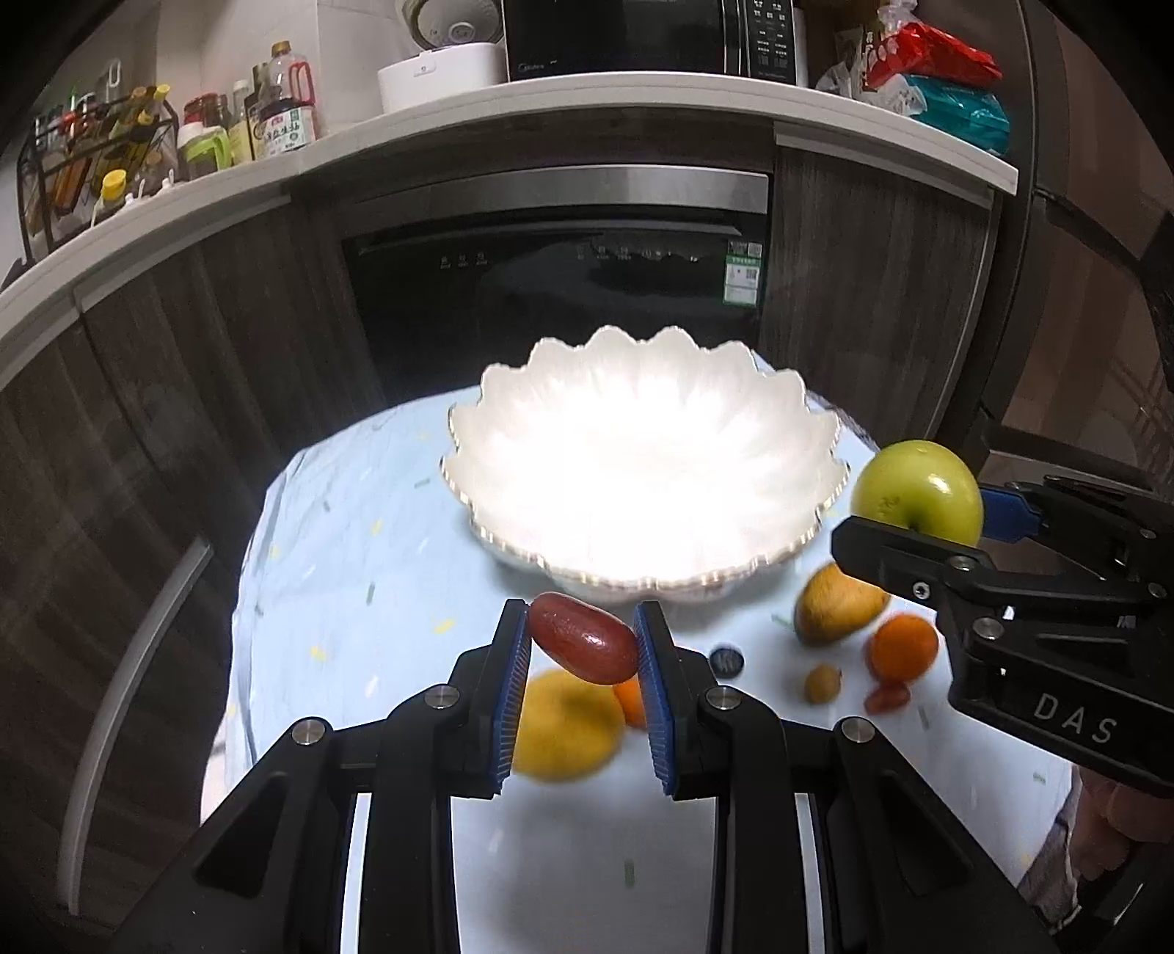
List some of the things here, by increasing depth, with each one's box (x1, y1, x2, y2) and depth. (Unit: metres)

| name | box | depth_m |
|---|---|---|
| orange fruit | [867, 613, 939, 683] | 0.198 |
| orange fruit | [612, 676, 647, 729] | 0.206 |
| small brown fruit | [804, 663, 842, 704] | 0.209 |
| small brown fruit | [795, 562, 890, 645] | 0.232 |
| blueberry | [709, 646, 745, 679] | 0.235 |
| white scalloped bowl | [440, 327, 848, 602] | 0.364 |
| black built-in oven | [341, 165, 769, 404] | 0.558 |

